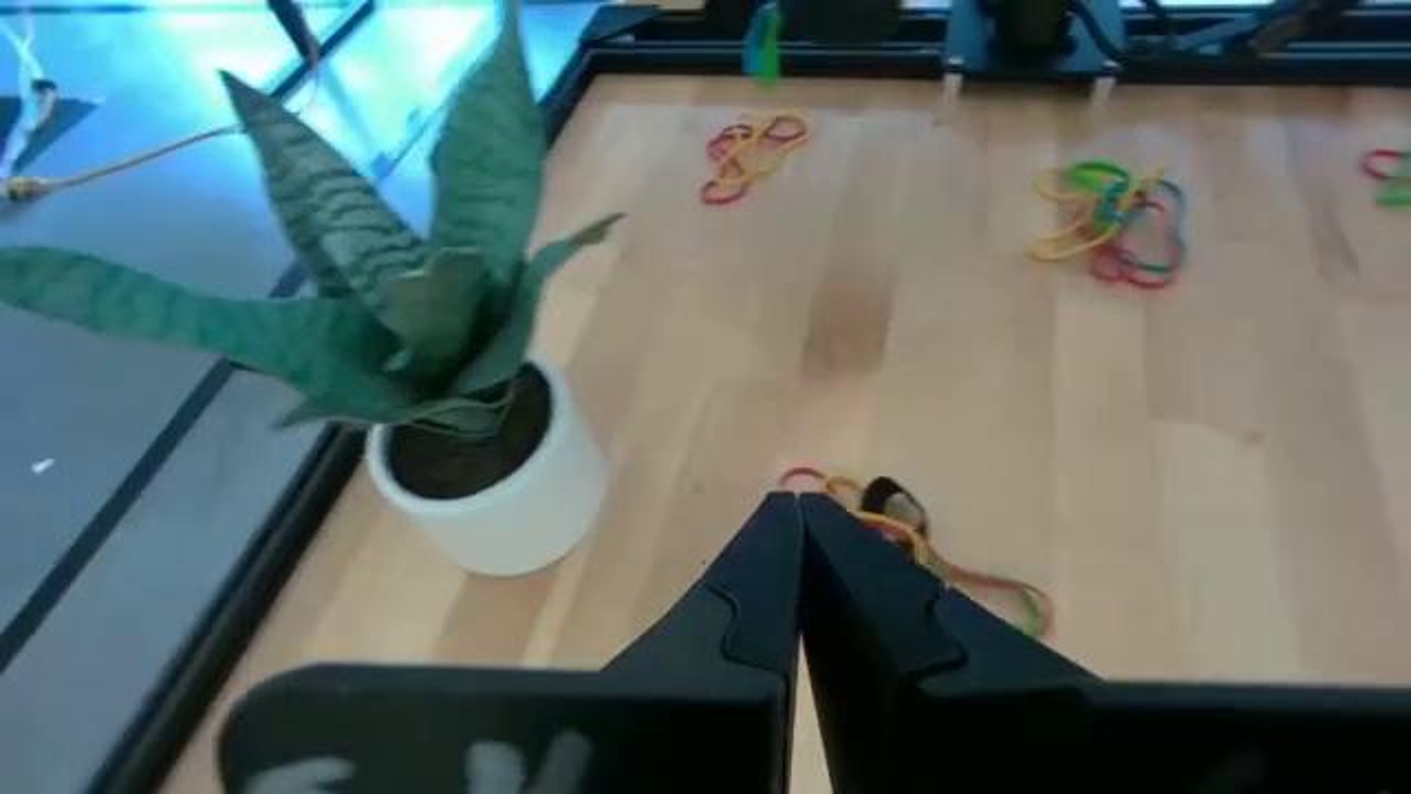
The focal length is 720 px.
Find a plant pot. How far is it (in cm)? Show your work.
Pixel: (516, 521)
Edges: (409, 517), (592, 441)
Size in pixels = √((592 - 409)² + (517 - 441)²) = 198 px
Actual size ≈ 9.2 cm
Distance = focal length × actual size / size in pixels = 720 × 9.2 / 198 = 33.5 cm
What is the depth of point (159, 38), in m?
3.117
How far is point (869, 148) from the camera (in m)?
0.528
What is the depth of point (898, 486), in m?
0.345
